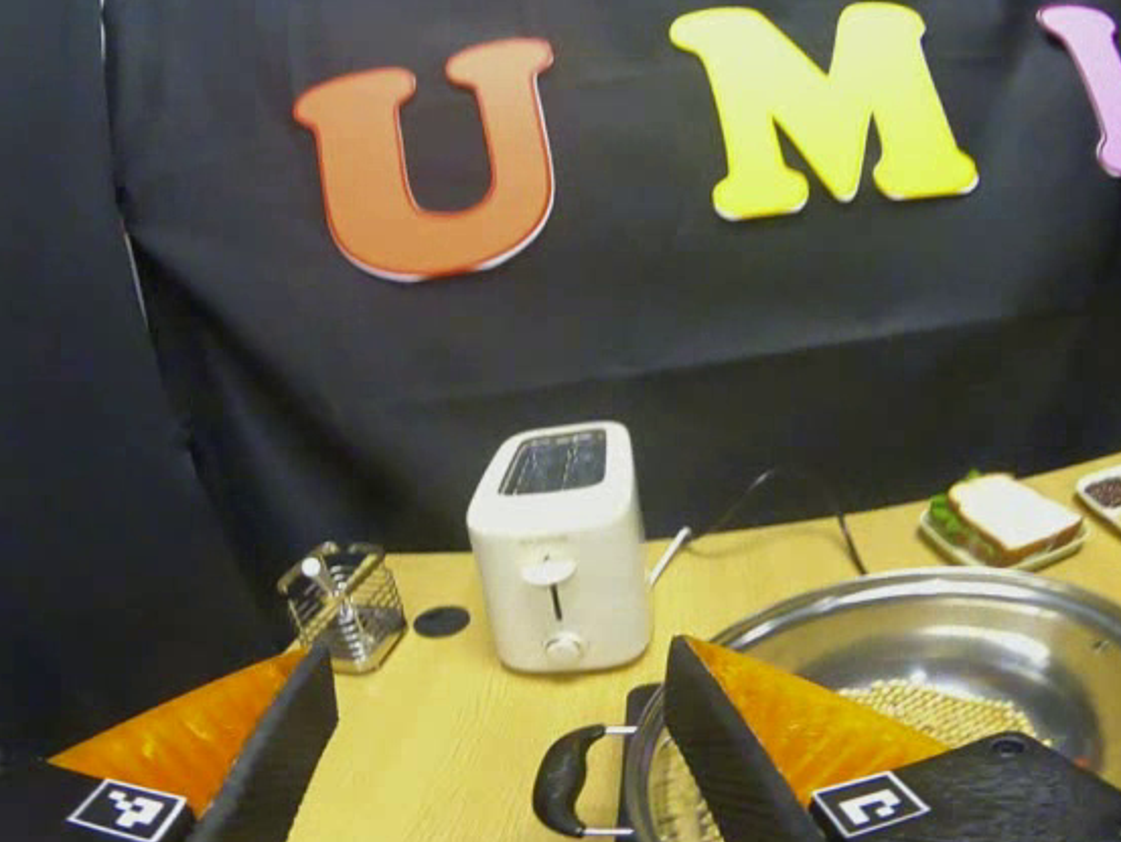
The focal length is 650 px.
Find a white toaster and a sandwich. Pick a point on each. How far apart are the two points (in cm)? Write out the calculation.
White toaster: at (556, 504), depth ≈ 43.7 cm
Sandwich: at (1006, 524), depth ≈ 44.5 cm
Gap in the image plane ≈ 42.2 cm
Depth gap = 44.5 − 43.7 = 0.8 cm
Straight-line distance = √(gap in the image plane² + depth gap²) = √(42.2² + 0.8²) = 42.2 cm
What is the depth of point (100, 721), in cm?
55.0
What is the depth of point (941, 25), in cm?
57.0
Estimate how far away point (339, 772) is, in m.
0.352
